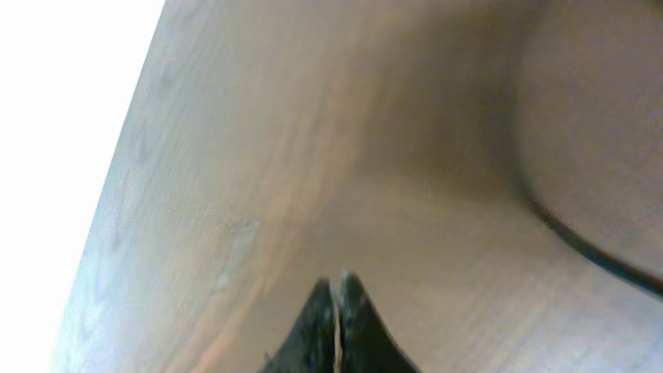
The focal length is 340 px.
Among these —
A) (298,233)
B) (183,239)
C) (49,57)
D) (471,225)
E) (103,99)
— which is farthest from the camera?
(103,99)

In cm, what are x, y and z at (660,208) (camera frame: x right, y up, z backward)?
(12.3, -0.9, -12.3)

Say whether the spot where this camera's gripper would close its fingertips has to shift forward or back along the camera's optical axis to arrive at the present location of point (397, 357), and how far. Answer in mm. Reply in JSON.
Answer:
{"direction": "back", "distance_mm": 37}

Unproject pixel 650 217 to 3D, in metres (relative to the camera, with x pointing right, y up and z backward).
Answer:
(0.121, -0.012, -0.125)

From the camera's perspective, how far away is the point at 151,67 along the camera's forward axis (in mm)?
405

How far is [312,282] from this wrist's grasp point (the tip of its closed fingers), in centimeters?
14.0

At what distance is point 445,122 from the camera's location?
0.18m

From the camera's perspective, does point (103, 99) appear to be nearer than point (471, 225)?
No

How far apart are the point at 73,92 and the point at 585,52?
0.50 metres

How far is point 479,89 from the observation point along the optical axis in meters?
0.17

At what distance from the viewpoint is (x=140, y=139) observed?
419mm

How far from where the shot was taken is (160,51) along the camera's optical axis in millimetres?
395

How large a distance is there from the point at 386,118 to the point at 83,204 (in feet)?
1.67

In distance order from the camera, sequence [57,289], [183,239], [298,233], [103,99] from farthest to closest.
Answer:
[57,289], [103,99], [183,239], [298,233]

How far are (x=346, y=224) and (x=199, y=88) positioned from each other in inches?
8.72

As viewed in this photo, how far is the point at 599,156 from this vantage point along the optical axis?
13.5 centimetres

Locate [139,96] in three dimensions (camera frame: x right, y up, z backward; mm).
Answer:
(-241, 113, -426)

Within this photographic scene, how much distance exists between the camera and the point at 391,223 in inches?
7.64

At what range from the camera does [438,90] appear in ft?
0.59

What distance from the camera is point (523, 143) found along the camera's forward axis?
152 millimetres

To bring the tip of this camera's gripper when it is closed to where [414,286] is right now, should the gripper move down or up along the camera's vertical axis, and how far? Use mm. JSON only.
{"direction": "down", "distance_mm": 20}

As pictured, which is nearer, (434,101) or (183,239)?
(434,101)

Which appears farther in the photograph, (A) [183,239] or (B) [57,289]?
(B) [57,289]

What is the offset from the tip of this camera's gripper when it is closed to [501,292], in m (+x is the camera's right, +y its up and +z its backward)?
(0.081, -0.015, -0.061)

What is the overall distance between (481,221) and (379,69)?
0.10m

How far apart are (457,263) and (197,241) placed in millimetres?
249

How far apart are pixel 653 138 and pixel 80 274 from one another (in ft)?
2.29
